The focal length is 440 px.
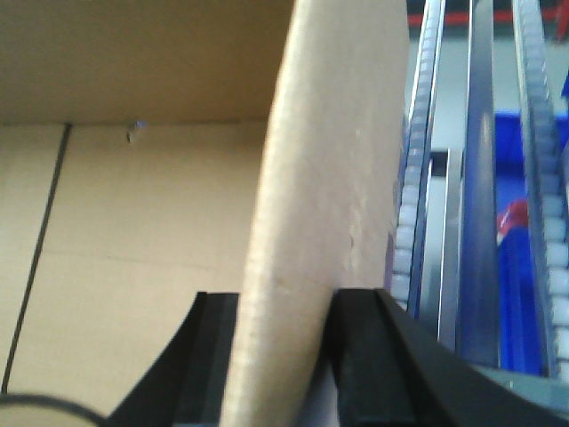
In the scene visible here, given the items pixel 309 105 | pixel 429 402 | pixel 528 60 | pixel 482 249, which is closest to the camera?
pixel 429 402

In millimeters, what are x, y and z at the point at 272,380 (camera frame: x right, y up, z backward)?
(-2, -32, -76)

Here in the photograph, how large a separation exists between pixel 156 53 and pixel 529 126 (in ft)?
1.936

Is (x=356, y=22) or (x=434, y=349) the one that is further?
(x=356, y=22)

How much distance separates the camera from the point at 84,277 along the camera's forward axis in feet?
1.211

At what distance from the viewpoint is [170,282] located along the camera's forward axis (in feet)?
1.125

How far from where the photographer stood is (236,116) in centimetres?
35.8

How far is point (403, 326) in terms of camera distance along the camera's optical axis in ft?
0.291

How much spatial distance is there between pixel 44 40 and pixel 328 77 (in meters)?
0.245

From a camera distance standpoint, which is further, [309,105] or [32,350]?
[32,350]

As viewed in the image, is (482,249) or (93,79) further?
(482,249)

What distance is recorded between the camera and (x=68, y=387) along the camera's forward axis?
0.339 meters

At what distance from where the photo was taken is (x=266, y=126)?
1.180 ft

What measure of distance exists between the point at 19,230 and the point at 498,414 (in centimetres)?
43.5

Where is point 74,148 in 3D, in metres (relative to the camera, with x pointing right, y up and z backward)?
(-0.195, 0.048, -0.410)

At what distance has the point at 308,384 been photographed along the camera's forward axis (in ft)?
0.311

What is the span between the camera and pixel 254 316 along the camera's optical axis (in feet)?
0.245

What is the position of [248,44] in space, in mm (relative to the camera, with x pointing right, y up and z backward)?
(-19, 89, -249)

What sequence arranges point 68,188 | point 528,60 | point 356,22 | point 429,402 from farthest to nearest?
point 528,60 → point 68,188 → point 356,22 → point 429,402

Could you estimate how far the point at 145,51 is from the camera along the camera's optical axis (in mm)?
276

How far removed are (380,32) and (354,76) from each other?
4.8 centimetres

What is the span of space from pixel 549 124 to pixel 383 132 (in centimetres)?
58.0

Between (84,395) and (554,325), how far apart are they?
467 mm
